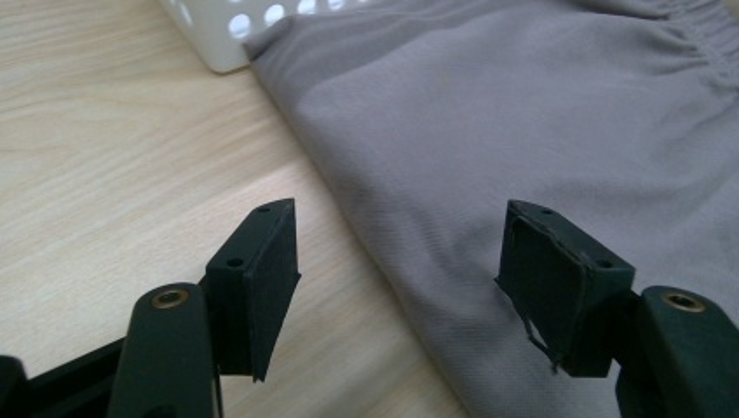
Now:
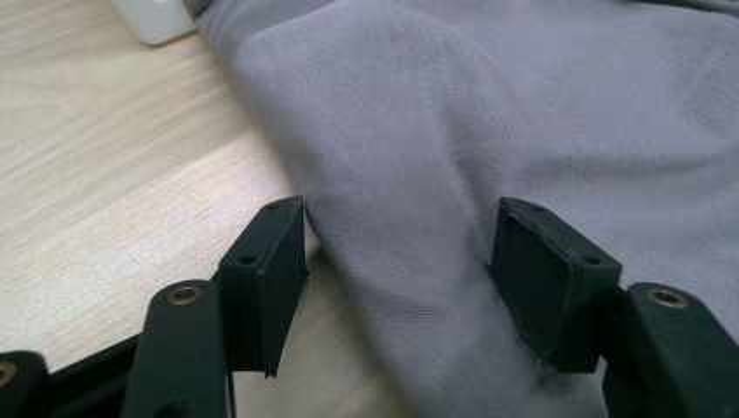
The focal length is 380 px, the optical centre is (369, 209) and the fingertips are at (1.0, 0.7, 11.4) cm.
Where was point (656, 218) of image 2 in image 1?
[642, 238]
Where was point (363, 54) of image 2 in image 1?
[407, 105]
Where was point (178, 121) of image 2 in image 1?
[245, 140]
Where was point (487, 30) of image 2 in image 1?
[502, 79]
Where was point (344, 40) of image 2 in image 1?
[391, 94]
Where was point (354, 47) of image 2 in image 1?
[400, 100]
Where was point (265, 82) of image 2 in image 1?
[326, 126]
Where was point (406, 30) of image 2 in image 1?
[438, 85]
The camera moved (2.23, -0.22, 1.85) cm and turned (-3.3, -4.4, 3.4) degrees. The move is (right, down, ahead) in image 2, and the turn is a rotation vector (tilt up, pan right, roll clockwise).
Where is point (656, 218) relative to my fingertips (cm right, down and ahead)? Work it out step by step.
Match in image 1: (642, 238)
Lens distortion: small, but the parallax is too slight for a reliable depth
Depth by eye ≈ 10.5 cm
Right of the camera = (x - centre x) · depth / focal length = (656 - 369) · 10.5 / 380 = 7.9 cm
Down from the camera = (y - centre y) · depth / focal length = (218 - 209) · 10.5 / 380 = 0.2 cm
From the fingertips = (right, down, depth) - fingertips = (7.9, 0.2, 10.5) - (1.0, 0.7, 11.4) = (6.9, -0.5, -0.9) cm
Between the fingers? no
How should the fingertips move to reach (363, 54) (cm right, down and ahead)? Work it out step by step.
Match in image 1: (407, 105)
Lens distortion: small
Corrected for the turn = (407, 105) rotated by (3.3, 4.4, -3.4) degrees = (431, 77)
Parallax in x = 431 - 363 = 68 px
Pixels from centre = 431 - 369 = 62 px
Depth = (focal length · move right - pixels from centre · move ahead) / parallax = (380 · 2.23 - 62 · 1.85) / 68 = (847.4 - 114.7) / 68 = 732.7 / 68 = 10.8 cm
Right of the camera = (x - centre x) · depth / focal length = (363 - 369) · 10.8 / 380 = -0.2 cm
Down from the camera = (y - centre y) · depth / focal length = (54 - 209) · 10.8 / 380 = -4.4 cm
From the fingertips = (right, down, depth) - fingertips = (-0.2, -4.4, 10.8) - (1.0, 0.7, 11.4) = (-1.2, -5.1, -0.6) cm
Between the fingers? no
